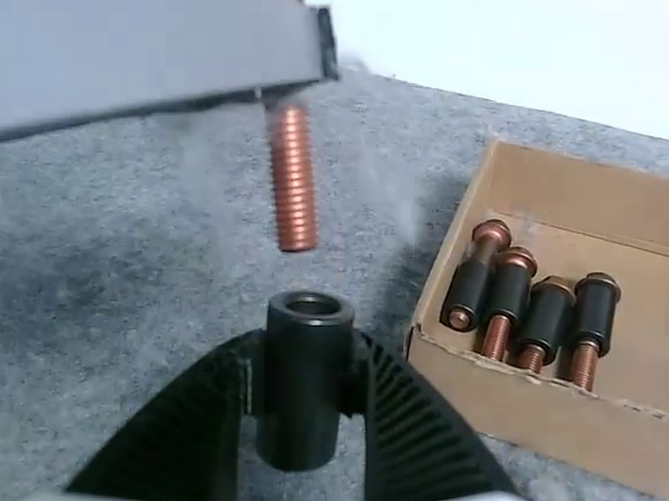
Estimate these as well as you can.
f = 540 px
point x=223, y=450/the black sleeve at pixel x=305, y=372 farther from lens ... black sleeve at pixel x=305, y=372
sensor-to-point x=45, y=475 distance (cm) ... 20.4
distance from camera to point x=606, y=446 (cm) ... 18.8
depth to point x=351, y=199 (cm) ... 34.2
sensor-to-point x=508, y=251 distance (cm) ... 27.4
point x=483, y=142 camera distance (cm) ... 40.6
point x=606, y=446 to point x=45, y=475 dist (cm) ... 20.3
